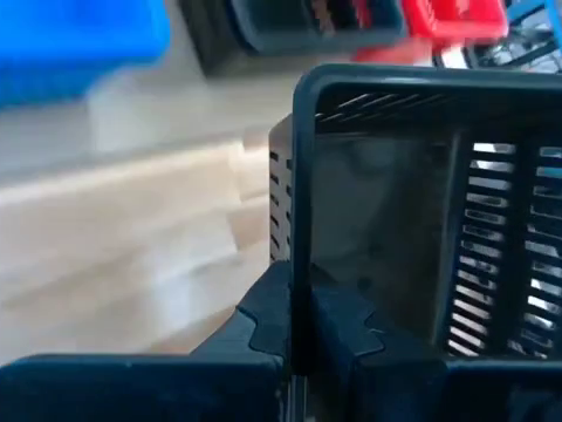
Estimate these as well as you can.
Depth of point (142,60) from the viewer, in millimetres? ~123 mm
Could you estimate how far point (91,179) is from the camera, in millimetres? ~298 mm
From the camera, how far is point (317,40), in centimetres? ~17.7 cm
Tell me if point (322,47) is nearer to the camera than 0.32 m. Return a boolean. true
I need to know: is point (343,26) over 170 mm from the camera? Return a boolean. true
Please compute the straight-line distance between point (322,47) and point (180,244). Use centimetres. ~21.2 cm
